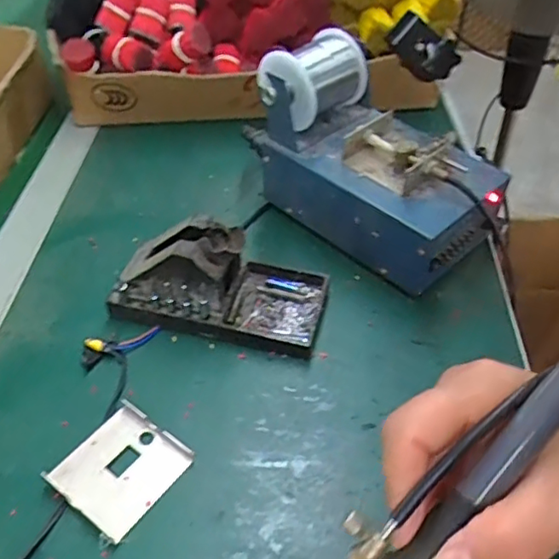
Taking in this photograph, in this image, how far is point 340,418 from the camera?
15.77 inches

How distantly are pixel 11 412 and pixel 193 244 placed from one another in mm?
172

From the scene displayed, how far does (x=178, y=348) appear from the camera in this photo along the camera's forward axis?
44.2 centimetres

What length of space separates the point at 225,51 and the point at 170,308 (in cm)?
39.6

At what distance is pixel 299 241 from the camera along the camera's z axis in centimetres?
53.6

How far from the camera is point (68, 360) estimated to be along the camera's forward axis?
1.427 feet

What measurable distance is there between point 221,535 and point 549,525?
0.210 m

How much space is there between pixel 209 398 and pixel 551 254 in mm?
637

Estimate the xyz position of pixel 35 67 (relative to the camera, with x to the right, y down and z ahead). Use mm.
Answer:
(-283, -245, 672)

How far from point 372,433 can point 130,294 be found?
21.1cm

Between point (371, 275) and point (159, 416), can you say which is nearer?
point (159, 416)

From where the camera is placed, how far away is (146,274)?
1.440ft

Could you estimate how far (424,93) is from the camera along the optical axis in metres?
0.690

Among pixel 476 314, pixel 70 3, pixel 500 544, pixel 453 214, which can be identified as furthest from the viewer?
pixel 70 3

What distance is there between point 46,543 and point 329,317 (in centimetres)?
24.5

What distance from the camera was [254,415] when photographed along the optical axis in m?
0.402

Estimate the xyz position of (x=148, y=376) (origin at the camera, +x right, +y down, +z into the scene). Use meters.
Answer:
(-0.094, 0.070, 0.418)

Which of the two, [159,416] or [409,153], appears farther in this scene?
[409,153]

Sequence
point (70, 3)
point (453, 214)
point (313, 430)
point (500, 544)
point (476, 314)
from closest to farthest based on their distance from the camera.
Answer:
point (500, 544) < point (313, 430) < point (453, 214) < point (476, 314) < point (70, 3)

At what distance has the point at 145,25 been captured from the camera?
65.9cm

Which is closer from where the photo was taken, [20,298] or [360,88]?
[20,298]

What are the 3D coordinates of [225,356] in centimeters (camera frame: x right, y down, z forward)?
(-4.1, 5.8, 43.9)

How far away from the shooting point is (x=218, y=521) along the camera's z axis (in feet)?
1.150
